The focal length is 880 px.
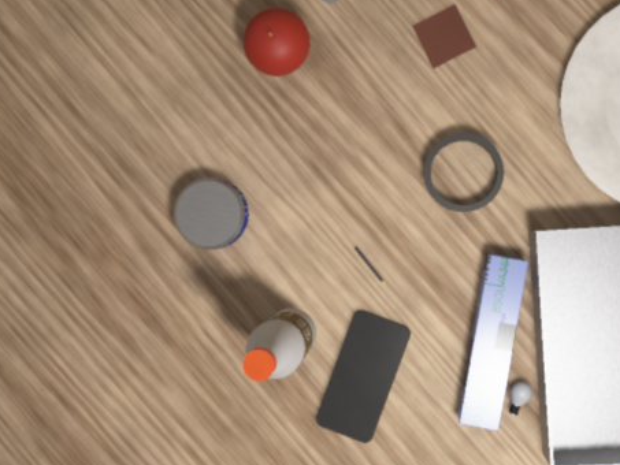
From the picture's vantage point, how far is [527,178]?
1.02 m

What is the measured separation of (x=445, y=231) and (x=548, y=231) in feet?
0.42

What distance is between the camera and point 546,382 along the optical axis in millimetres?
962

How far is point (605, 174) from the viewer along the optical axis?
3.276 feet

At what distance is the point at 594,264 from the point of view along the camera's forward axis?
3.327 ft

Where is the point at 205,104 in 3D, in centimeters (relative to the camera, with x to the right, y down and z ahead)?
(-12.6, -15.5, 106.7)

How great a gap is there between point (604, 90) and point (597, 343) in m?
0.29

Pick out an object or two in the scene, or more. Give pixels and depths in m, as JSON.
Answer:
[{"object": "tile", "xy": [444, 36], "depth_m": 1.030}, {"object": "box", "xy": [492, 341], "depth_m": 0.995}, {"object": "bottle", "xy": [279, 345], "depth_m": 0.884}]

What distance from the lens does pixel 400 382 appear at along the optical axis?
1.05 meters

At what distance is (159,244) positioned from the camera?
3.533ft

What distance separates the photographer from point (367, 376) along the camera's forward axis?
41.03 inches

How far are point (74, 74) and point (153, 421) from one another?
437 mm

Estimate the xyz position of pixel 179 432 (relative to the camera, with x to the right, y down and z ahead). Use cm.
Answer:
(-15.9, 24.5, 107.9)

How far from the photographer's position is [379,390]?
104.1 cm
